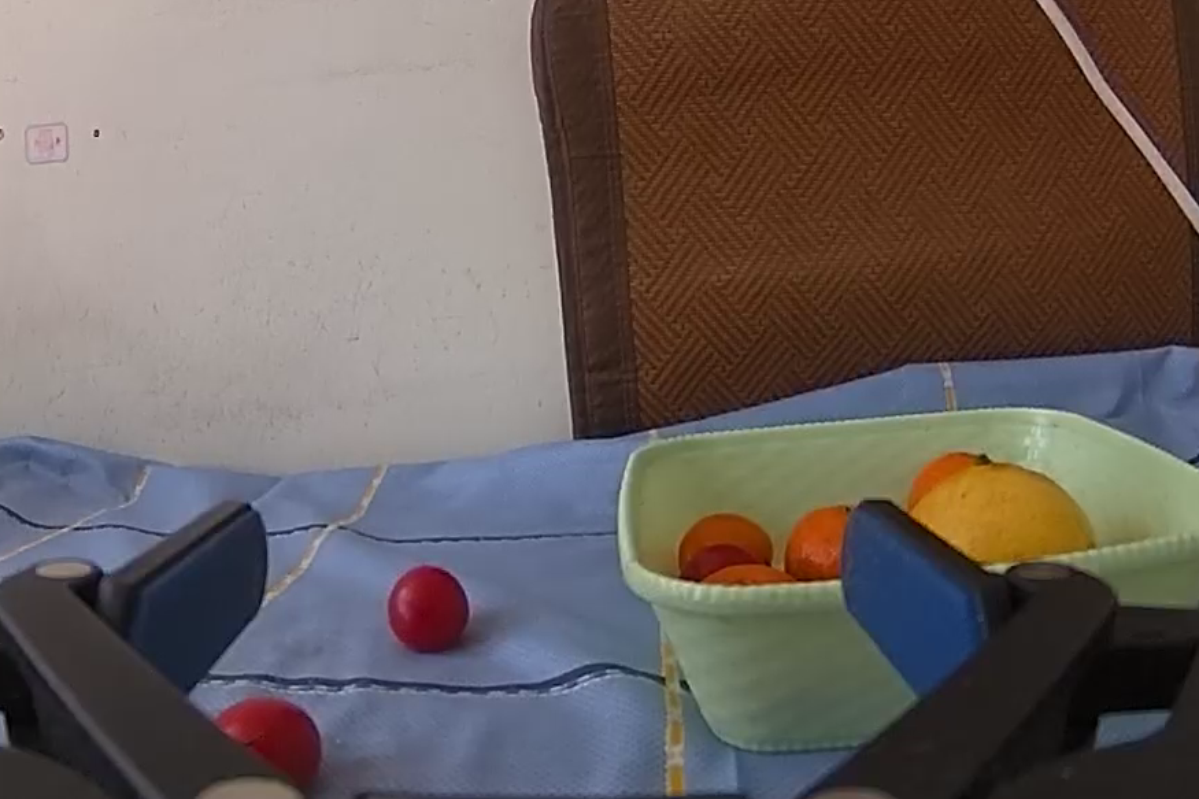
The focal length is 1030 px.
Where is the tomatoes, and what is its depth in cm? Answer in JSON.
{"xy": [426, 607], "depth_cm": 32.4}
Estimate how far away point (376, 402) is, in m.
0.577
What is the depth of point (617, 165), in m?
0.525
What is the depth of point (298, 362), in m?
0.581
